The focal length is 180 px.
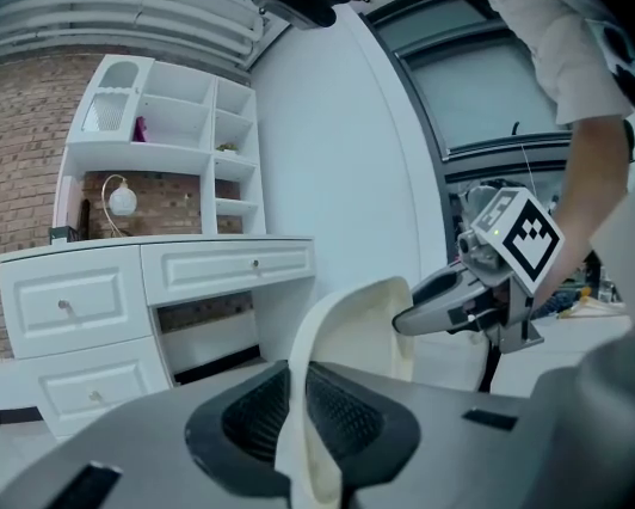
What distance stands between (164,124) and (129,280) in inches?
42.80

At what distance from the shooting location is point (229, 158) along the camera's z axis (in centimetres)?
87.5

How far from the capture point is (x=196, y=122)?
846 mm

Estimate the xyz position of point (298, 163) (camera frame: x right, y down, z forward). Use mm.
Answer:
(-102, -553, 1039)

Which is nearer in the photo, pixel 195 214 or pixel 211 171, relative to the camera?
pixel 211 171

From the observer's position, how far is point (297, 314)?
33.76 inches

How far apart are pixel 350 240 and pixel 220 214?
80.6 centimetres

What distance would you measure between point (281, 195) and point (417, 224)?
83.9 cm

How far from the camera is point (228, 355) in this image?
0.983m

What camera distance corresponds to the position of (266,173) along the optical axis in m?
1.257

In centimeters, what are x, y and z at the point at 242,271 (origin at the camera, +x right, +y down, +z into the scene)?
(-22.4, 5.1, 51.3)

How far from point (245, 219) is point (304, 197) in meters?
0.414

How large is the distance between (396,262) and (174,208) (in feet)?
4.025

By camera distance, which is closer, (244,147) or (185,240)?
(185,240)

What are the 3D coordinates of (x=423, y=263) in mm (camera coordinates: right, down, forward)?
(401, 28, 649)

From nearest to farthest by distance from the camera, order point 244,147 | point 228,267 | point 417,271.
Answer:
point 228,267, point 417,271, point 244,147

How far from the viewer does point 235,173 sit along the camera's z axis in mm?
1033

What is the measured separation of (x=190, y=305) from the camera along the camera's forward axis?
0.890 m

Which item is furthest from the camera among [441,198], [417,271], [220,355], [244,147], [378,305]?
[244,147]

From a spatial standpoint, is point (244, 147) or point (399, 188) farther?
point (244, 147)

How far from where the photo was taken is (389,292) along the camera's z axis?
0.178 metres

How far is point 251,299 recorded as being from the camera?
1216 millimetres

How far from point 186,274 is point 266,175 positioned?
1080 mm
